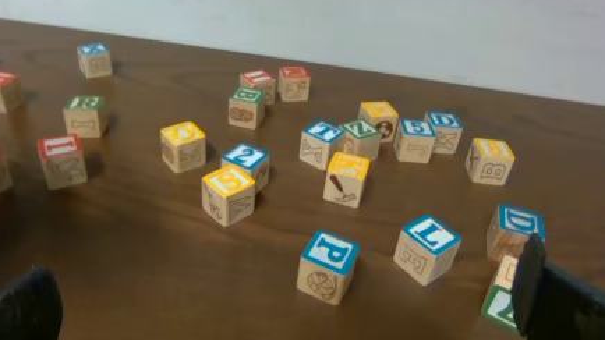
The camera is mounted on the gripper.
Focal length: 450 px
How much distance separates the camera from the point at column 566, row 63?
0.572 m
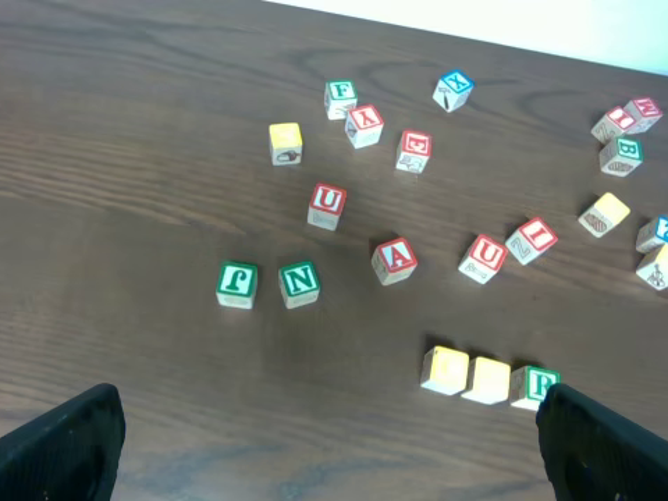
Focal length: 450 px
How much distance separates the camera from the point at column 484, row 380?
0.372 m
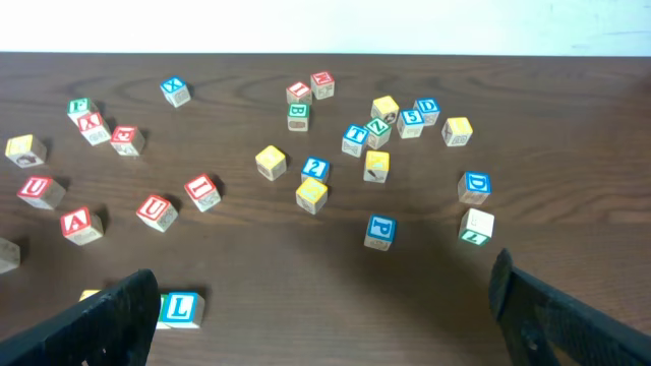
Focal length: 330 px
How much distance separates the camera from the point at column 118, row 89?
0.550 m
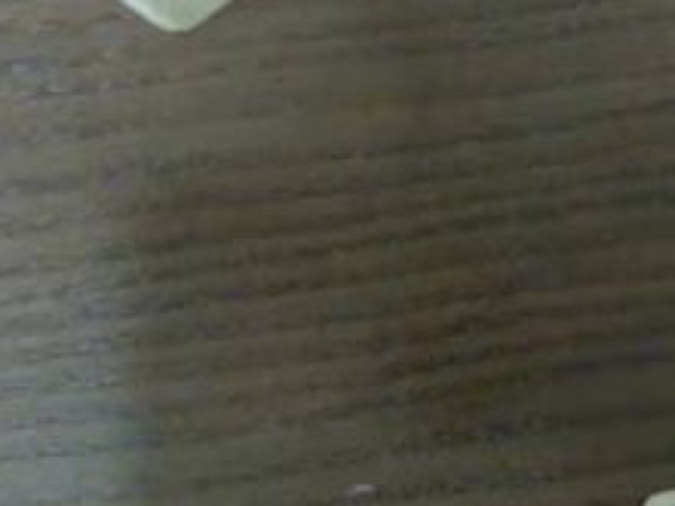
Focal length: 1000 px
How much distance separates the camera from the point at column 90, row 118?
0.117 m
